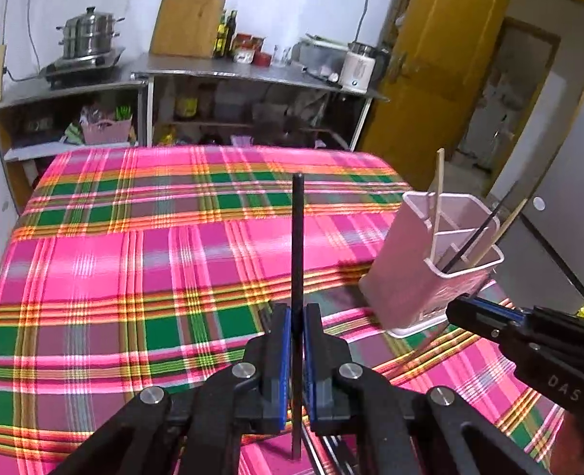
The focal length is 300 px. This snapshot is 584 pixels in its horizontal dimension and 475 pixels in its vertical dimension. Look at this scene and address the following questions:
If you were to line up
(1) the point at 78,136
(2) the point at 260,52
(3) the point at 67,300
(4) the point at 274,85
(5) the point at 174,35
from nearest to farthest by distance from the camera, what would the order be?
(3) the point at 67,300
(1) the point at 78,136
(5) the point at 174,35
(2) the point at 260,52
(4) the point at 274,85

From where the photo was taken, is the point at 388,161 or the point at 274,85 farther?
the point at 388,161

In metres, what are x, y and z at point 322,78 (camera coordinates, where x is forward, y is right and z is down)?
(1.304, 0.146, -0.780)

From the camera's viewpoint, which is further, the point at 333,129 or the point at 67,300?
the point at 333,129

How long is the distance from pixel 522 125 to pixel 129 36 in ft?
10.833

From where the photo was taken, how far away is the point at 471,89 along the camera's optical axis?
5.167 feet

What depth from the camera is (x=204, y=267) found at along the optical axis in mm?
337

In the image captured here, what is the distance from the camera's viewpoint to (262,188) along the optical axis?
48.7 cm

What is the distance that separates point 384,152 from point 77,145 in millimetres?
1649

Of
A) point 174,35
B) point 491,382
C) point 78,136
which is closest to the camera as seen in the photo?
point 491,382

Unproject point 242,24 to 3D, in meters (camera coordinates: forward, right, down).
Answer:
(1.234, -0.265, -1.103)

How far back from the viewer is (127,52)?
1117 mm

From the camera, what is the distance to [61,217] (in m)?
0.333

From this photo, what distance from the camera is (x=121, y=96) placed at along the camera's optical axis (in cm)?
94.7

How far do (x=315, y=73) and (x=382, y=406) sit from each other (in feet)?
5.134

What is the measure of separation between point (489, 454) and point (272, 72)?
1.426 meters

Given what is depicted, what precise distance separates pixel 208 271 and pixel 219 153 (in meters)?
0.300

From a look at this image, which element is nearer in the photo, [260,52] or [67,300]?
[67,300]

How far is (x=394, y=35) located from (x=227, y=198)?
1.543 m

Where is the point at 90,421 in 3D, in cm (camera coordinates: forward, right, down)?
(17.7, -17.9, 16.1)

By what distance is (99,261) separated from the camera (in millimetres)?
303

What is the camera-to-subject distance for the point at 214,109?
4.601 ft

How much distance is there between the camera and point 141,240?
0.345 m
